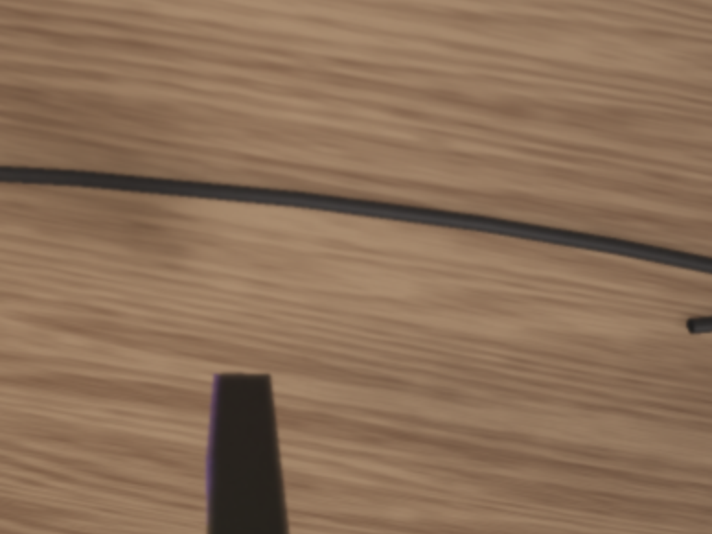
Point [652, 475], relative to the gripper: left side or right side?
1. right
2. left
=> 1
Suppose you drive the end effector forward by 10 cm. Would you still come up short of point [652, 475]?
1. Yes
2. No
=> 2
